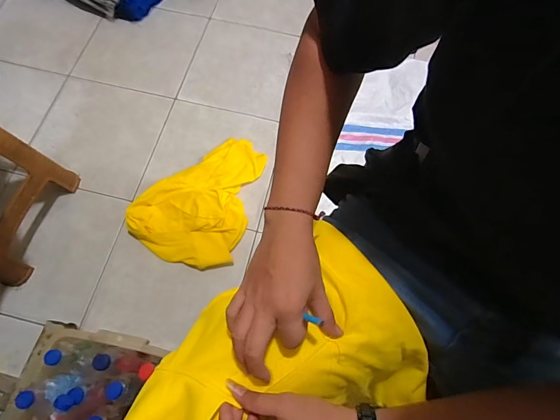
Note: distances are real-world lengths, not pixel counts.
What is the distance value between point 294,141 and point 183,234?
2.266ft

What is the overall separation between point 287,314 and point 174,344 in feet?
2.268

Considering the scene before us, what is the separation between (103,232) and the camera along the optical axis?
101.7 centimetres

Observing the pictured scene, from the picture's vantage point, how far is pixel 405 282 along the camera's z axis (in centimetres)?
42.2

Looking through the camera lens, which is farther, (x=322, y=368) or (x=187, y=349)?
(x=187, y=349)

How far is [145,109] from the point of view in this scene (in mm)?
1169

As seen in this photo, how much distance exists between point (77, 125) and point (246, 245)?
67.5cm

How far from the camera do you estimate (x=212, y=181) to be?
1.063 meters

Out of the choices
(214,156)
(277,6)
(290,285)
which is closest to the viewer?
(290,285)

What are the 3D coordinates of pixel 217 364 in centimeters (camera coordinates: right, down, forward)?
(-7.2, 17.9, 41.0)

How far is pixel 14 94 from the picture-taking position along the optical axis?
3.729 ft

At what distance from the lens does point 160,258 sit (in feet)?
3.289

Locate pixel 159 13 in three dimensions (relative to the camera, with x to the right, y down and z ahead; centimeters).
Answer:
(-43.9, -71.5, 128.6)

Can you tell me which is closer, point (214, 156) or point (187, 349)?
point (187, 349)

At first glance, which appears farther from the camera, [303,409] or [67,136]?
[67,136]

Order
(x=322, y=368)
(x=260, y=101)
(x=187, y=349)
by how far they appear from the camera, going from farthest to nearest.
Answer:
(x=260, y=101)
(x=187, y=349)
(x=322, y=368)

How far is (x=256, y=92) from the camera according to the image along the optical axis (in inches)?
47.65

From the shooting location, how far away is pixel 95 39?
1.244m

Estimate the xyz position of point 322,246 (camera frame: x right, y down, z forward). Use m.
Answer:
(0.053, 0.045, 0.440)

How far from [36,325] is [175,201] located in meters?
0.487

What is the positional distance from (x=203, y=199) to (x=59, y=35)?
2.711 feet

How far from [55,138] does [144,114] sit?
0.280 metres

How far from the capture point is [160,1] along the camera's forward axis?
1.282 meters
